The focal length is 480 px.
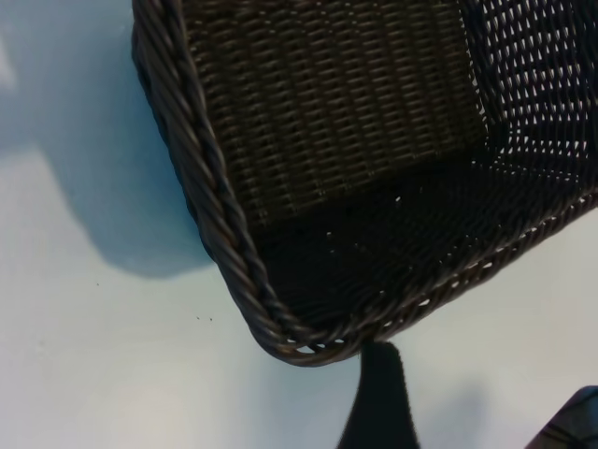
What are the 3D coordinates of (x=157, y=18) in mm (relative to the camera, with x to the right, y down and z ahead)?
(-42, -56, 139)

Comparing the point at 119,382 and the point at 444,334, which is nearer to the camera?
the point at 119,382

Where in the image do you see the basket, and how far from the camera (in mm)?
(281, 319), 150 mm

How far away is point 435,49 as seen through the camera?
9.88 inches

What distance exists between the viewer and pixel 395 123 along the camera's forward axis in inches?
9.46

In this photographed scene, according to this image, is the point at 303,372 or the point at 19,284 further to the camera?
the point at 303,372

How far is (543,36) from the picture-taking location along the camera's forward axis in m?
0.243

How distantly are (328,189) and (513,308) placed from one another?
0.176 m

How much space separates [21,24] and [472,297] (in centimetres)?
26.7

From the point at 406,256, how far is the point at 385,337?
3.7cm

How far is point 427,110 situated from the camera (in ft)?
0.816

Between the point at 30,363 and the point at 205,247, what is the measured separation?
0.075m

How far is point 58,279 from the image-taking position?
176mm

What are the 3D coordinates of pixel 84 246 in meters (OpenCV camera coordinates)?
(-0.082, 0.013, 0.181)

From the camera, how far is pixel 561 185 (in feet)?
0.728

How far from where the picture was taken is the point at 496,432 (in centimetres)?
31.3

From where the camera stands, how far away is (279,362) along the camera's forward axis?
0.756ft

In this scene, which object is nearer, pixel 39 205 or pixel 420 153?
pixel 39 205
